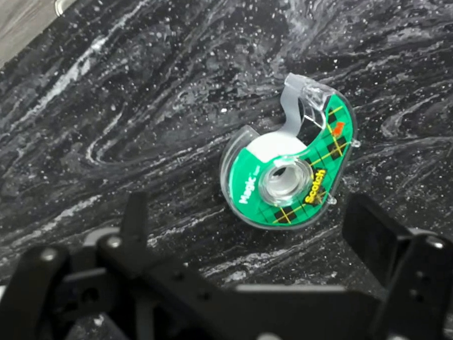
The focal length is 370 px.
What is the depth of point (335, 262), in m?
0.289
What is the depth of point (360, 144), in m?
0.246
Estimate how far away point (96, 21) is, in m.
0.199
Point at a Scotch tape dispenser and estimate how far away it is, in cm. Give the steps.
Position in the image: (280, 172)
Endpoints: (240, 217), (346, 100)
Apparent size = √((346 − 240)² + (217 − 100)²) = 158 px
Physical size ≈ 9.2 cm
Distance from the camera = focal length × physical size ÷ apparent size = 370 × 9.2 ÷ 158 = 21.5 cm
